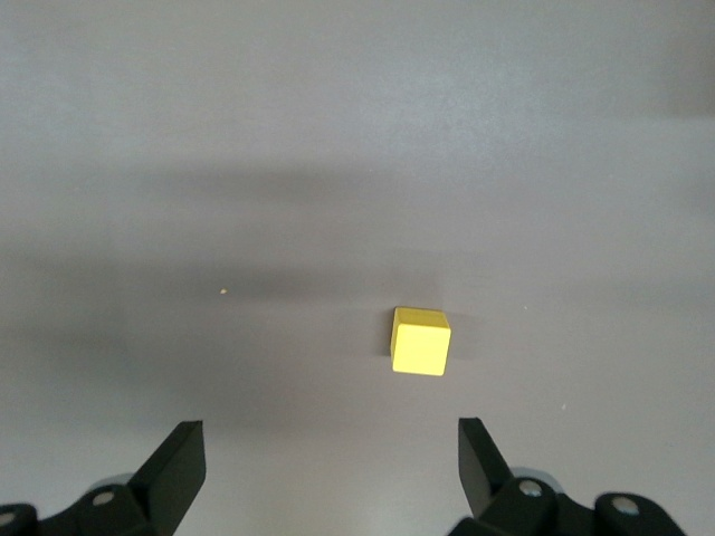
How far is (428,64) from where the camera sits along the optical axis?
1.254ft

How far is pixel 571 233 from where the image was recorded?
0.421 metres

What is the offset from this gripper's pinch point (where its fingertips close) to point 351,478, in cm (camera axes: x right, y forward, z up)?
(0.0, 34.8, -18.9)

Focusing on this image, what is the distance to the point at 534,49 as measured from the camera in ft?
1.235

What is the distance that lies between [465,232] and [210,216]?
0.252 meters

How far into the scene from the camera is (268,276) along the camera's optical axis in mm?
444

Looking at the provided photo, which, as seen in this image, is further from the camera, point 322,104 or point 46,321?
point 46,321

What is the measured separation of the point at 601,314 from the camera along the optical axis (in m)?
0.444

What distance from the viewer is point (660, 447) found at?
1.597 feet

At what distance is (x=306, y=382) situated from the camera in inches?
18.77

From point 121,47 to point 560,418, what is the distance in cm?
58.0

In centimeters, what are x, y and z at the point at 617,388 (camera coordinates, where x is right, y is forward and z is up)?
(28.0, 46.7, -12.9)

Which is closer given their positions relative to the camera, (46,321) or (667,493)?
(46,321)

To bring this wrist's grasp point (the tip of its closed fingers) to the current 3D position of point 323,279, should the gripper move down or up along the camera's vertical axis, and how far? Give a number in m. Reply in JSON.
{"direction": "up", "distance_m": 0.050}

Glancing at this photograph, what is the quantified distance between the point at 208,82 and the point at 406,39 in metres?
0.182

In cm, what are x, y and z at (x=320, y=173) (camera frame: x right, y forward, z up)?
(-3.8, 41.2, 9.2)

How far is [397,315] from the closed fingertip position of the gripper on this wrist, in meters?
0.272

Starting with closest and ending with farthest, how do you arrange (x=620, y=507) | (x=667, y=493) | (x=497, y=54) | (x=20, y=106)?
(x=620, y=507)
(x=497, y=54)
(x=20, y=106)
(x=667, y=493)

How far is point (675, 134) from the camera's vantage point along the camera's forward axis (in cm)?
39.2

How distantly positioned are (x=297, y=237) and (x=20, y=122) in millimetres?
283

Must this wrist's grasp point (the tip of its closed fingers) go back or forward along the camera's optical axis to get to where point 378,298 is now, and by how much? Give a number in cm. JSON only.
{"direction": "forward", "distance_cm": 28.4}

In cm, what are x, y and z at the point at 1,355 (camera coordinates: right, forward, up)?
(-40.0, 47.8, -9.6)

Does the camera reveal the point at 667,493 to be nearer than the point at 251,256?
No

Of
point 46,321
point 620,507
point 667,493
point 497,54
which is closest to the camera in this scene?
point 620,507

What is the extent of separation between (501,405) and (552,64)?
13.70 inches

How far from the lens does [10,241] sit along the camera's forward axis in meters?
0.441

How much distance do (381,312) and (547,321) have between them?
17.3 centimetres
